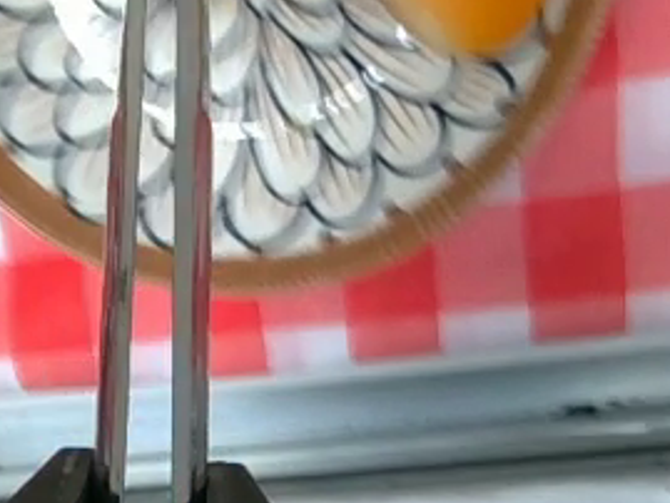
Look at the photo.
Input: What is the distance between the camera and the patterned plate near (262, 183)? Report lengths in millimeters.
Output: It's about 307 mm away.
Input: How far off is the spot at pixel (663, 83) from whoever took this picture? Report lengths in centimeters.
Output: Roughly 31.3 cm.
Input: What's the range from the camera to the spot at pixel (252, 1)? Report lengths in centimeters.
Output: It's roughly 30.1 cm from the lens.
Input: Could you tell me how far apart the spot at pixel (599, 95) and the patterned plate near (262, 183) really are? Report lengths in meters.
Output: It comes to 0.103 m.
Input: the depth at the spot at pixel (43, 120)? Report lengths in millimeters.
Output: I'd estimate 299 mm.
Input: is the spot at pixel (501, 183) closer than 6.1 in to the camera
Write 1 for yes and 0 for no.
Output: 0
